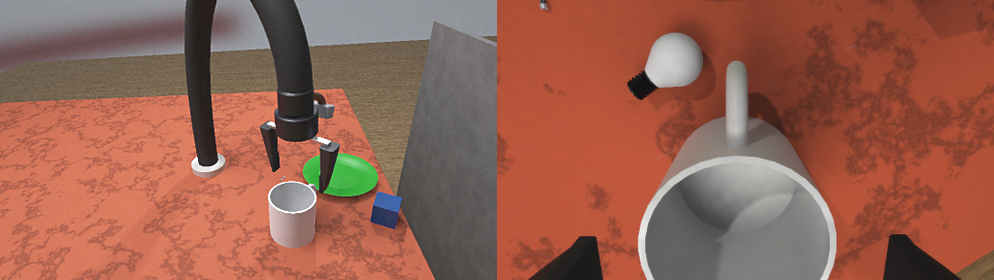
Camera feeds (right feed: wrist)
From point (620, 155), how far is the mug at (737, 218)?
around 3.7 inches
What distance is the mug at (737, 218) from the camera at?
around 9.2 inches
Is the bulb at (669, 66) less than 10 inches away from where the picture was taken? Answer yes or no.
yes
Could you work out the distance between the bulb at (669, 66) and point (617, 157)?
around 3.3 inches
